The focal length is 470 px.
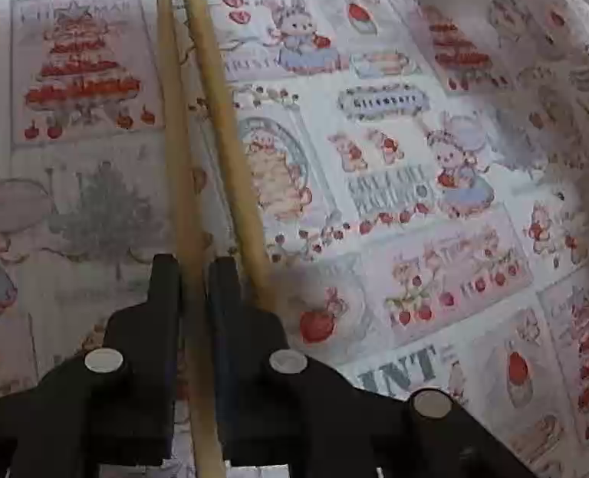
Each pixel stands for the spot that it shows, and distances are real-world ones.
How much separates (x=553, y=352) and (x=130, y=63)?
0.20m

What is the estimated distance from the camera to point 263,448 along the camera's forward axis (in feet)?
0.25

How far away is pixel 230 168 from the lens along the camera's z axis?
0.15 metres

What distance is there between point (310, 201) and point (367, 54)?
0.259 ft

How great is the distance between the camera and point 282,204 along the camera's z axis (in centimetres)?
15.1

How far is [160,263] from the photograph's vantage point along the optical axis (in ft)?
0.37

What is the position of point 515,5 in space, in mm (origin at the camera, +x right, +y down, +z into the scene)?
(152, -138, 255)

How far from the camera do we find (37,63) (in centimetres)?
13.9

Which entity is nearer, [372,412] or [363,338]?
[372,412]

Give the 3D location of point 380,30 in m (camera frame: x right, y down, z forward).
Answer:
(0.043, -0.092, 0.199)

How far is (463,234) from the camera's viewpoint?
0.17 metres

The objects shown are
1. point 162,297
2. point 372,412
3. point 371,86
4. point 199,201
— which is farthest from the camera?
point 371,86

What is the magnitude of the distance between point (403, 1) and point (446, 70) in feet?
0.15

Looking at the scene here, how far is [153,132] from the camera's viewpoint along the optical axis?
0.475 ft

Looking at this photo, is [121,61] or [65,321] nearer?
[65,321]

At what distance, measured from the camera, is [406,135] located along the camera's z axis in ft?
0.59

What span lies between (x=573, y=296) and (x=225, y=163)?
15.8 centimetres

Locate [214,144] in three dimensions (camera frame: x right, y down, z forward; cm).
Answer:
(-2.6, -3.1, 15.0)

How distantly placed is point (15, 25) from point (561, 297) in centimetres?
24.6

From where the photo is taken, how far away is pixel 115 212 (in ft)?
0.43

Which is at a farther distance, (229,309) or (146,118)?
(146,118)

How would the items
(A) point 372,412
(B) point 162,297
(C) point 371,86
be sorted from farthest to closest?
(C) point 371,86 > (B) point 162,297 > (A) point 372,412

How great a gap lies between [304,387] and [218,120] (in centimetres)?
10.2
